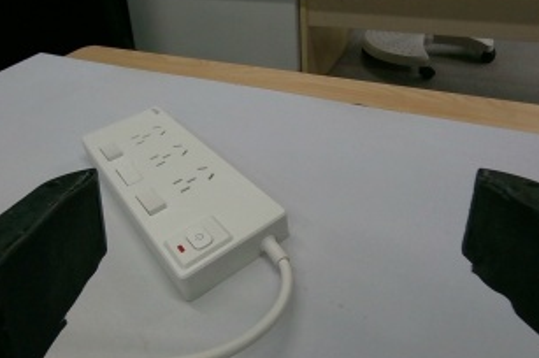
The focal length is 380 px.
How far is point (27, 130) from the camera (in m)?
0.45
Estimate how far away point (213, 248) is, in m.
0.24
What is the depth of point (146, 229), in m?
0.27
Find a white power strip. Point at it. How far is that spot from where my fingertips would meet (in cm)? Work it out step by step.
Where the fingertips would meet: at (278, 178), depth ≈ 11.2 cm
White power strip: at (206, 216), depth ≈ 26.6 cm
Ahead = object depth - fingertip depth = 26.6 - 11.2 = 15.4 cm
Right of the fingertips ≈ -3.8 cm
Down from the fingertips ≈ 3.6 cm
Total distance = sqrt(ahead^2 + right^2 + down^2) = sqrt(15.4^2 + (-3.8)^2 + 3.6^2) = 16.3 cm
